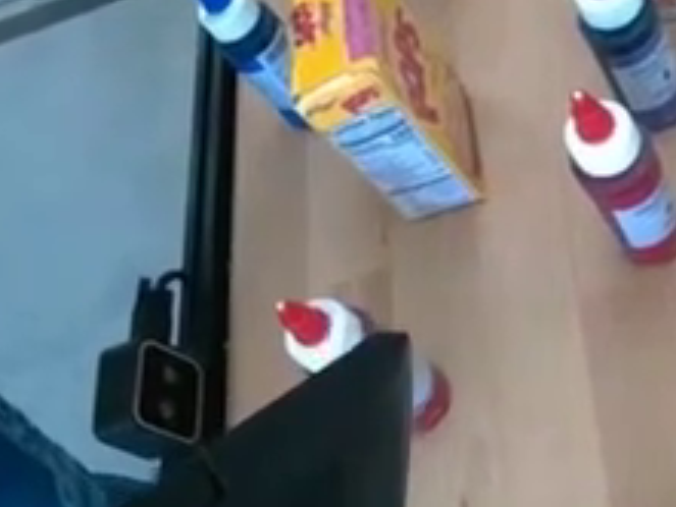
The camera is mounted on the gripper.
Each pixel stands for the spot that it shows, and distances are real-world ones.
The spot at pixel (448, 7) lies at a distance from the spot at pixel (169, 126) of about 1.40m.
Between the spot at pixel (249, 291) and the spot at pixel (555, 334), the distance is 0.18m.
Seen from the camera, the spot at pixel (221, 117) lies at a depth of 0.62m.
